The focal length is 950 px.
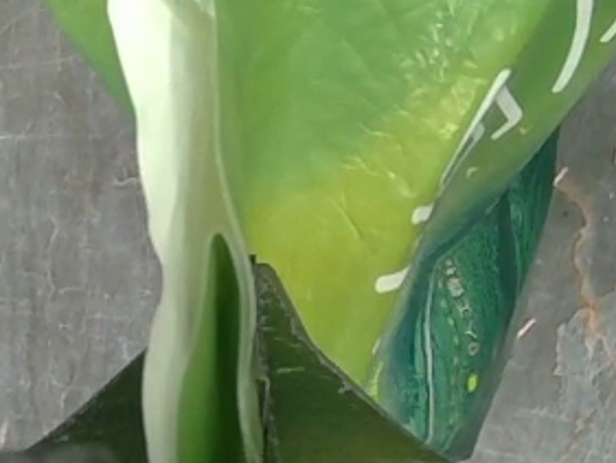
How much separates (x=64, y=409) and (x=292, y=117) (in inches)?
12.52

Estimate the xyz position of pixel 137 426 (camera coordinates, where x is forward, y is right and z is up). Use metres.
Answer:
(0.086, -0.016, -0.017)

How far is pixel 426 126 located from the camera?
0.487 ft

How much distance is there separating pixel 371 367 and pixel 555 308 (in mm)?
208

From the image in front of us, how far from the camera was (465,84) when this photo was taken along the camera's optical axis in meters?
0.149

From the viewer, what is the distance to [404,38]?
145 millimetres

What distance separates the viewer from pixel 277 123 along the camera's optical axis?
141 millimetres

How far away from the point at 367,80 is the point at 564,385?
0.242m

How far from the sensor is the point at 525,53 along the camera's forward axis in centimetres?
15.3

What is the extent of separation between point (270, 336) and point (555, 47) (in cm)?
8.1

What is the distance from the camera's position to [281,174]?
0.143 meters

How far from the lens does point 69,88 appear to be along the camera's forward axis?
40.9 centimetres

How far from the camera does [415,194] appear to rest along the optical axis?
0.493ft

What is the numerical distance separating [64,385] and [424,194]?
31.1 centimetres

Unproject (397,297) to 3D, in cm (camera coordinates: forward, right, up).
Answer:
(15.9, 1.4, -1.1)

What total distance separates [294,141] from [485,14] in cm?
3.6

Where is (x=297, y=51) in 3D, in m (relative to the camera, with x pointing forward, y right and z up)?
(0.141, -0.002, 0.027)

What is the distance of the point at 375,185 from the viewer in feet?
0.486
